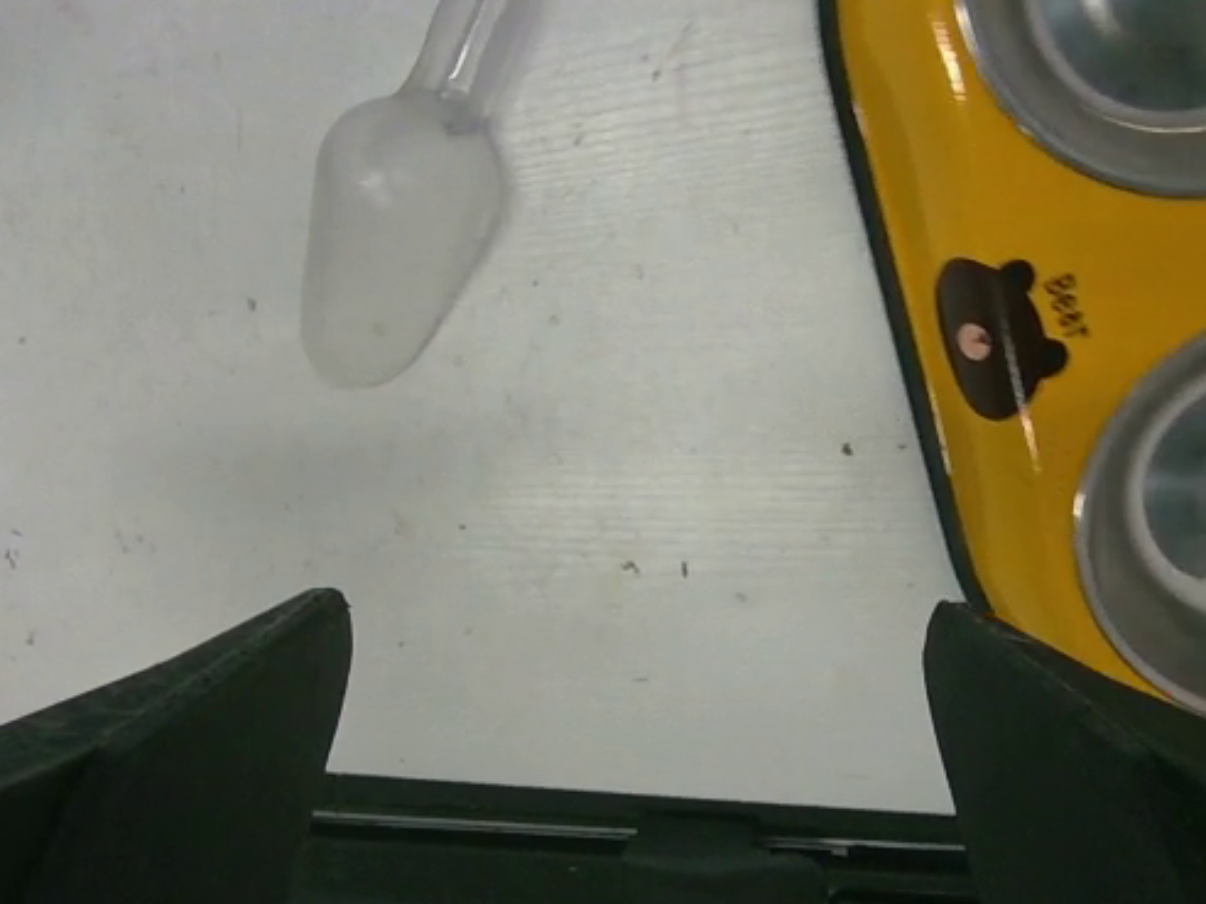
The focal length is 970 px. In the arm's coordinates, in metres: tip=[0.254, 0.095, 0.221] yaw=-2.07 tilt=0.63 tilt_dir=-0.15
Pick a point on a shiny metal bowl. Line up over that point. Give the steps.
Shiny metal bowl: pixel (1192, 52)
Where the gripper would land: (791, 383)
Error right in the image ~ 0.117 m
Error up in the image ~ 0.107 m
Image right, in the arm's axes = (cos(yaw), sin(yaw)) = (cos(-2.07), sin(-2.07)) = (-0.479, -0.878)
Image up, in the arm's axes = (-sin(yaw), cos(yaw)) = (0.878, -0.479)
Move = error right * image right + error up * image up = 0.117 * (-0.479, -0.878) + 0.107 * (0.878, -0.479) = (0.038, -0.154) m
Target = tip + move = (0.254, 0.095) + (0.038, -0.154) = (0.292, -0.059) m
Distance to move = sqrt(0.038**2 + (-0.154)**2) = 0.159 m
Lined up already (within 0.02 m)? 0.159 >= 0.02, so no
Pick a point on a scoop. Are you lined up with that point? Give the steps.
Scoop: pixel (408, 177)
Where the gripper would land: (791, 383)
Error right in the image ~ -0.147 m
Error up in the image ~ 0.073 m
Image right, in the arm's axes = (cos(yaw), sin(yaw)) = (cos(-2.07), sin(-2.07)) = (-0.479, -0.878)
Image up, in the arm's axes = (-sin(yaw), cos(yaw)) = (0.878, -0.479)
Move = error right * image right + error up * image up = -0.147 * (-0.479, -0.878) + 0.073 * (0.878, -0.479) = (0.135, 0.094) m
Target = tip + move = (0.254, 0.095) + (0.135, 0.094) = (0.389, 0.189) m
Distance to move = sqrt(0.135**2 + 0.094**2) = 0.165 m
Lined up (within 0.02 m)? 0.165 >= 0.02, so no
